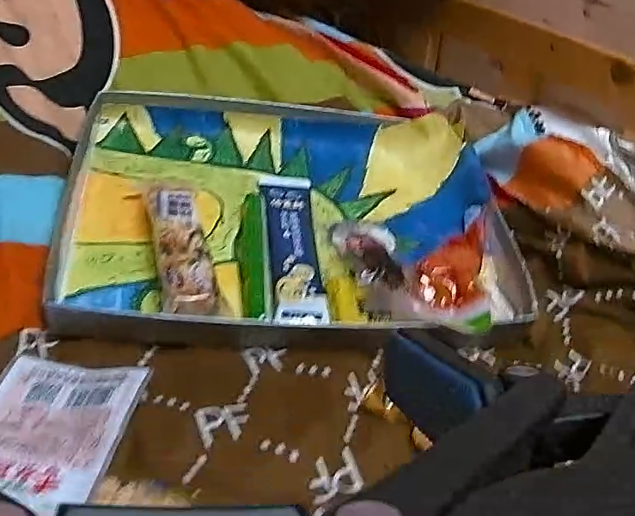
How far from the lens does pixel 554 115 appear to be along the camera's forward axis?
606mm

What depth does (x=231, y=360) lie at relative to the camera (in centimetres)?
42.1

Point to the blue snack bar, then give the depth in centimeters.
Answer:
[293,248], 49.5 centimeters

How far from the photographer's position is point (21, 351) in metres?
0.381

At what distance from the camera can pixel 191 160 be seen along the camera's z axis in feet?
1.830

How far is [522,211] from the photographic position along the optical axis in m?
0.540

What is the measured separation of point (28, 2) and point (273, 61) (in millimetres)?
259

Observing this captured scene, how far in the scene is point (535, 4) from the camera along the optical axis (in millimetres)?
701

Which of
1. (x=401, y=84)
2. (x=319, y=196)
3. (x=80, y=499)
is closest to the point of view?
(x=80, y=499)

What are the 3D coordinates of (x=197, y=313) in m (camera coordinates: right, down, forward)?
(-0.079, 0.037, 0.417)

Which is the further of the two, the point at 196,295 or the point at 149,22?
the point at 149,22

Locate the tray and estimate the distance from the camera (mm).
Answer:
(60, 235), 432 mm

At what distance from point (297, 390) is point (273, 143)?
272 millimetres

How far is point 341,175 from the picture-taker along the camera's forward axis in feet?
1.930

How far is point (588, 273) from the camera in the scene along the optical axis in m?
0.473

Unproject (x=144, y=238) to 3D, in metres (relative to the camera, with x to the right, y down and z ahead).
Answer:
(-0.133, -0.014, 0.480)

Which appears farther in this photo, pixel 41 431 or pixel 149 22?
pixel 149 22

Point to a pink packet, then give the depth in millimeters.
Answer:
(53, 428), 327 millimeters

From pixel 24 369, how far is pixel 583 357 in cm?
38.7

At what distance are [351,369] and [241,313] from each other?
3.43 inches
